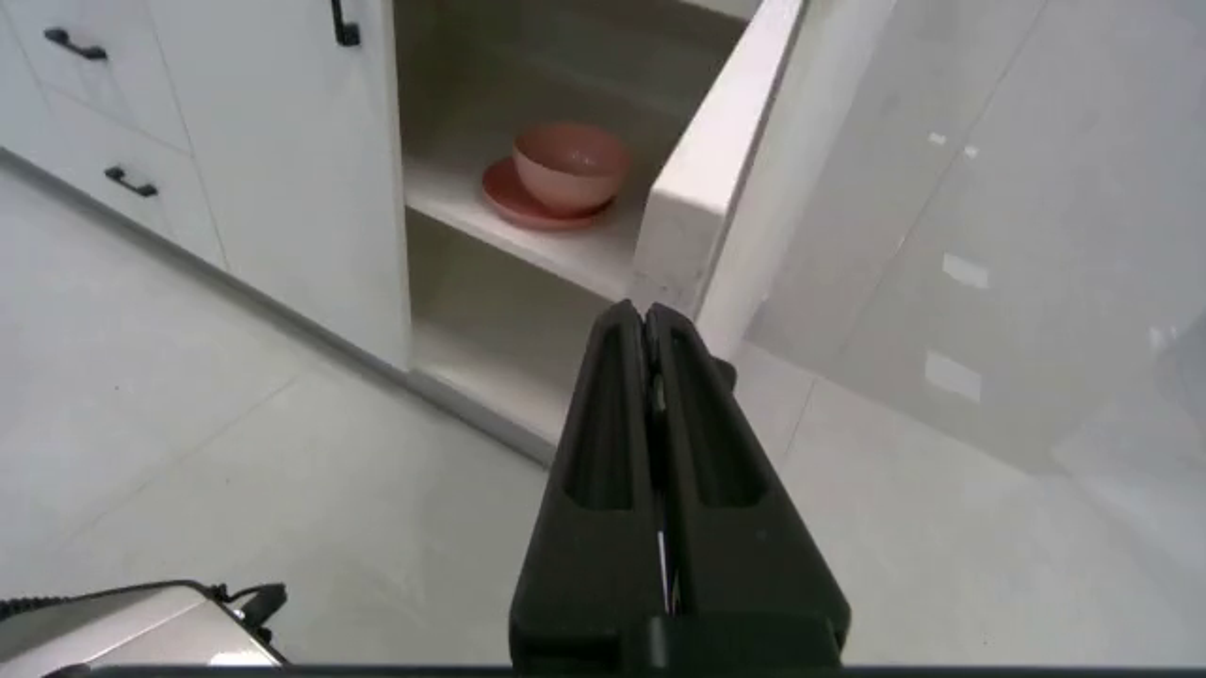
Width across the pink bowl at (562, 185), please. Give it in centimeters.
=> 13.1
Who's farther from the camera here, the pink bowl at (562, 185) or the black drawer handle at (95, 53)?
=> black drawer handle
